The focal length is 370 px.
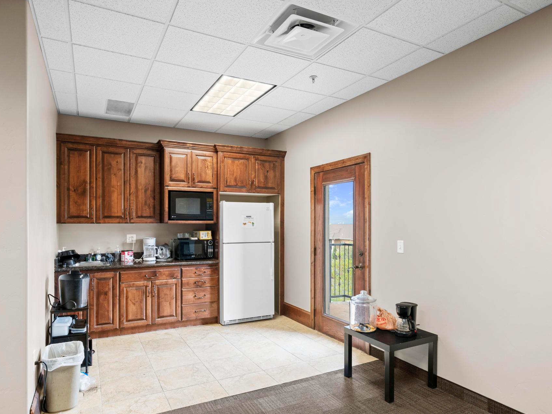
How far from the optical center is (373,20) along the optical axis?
2.48 metres

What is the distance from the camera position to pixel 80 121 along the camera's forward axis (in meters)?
4.64

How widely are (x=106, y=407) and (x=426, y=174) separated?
3077mm

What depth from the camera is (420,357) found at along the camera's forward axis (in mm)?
3148

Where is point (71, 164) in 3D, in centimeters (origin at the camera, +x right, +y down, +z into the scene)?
(-239, -50, 436)

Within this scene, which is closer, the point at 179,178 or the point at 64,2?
the point at 64,2

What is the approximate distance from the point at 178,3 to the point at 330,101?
217 centimetres

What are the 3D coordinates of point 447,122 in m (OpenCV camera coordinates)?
(1.36, -0.67, 3.02)

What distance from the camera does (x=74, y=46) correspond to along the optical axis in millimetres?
2770

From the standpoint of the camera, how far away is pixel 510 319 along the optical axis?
2515 mm

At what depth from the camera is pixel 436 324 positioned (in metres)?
3.02

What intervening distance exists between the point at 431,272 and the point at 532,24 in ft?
6.09

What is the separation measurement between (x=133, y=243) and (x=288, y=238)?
6.82 feet

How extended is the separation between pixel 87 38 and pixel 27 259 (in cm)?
157

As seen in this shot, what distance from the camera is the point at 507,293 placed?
2539mm

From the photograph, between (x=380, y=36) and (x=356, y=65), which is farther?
(x=356, y=65)

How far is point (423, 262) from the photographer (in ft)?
10.4

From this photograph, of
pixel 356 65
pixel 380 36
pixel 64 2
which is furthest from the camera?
pixel 356 65

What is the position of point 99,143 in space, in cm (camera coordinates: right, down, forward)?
(-212, -75, 450)

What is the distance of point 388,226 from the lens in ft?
11.6

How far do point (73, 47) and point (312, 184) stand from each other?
284cm

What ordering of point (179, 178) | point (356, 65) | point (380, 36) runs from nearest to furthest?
point (380, 36) < point (356, 65) < point (179, 178)

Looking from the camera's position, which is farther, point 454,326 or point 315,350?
point 315,350
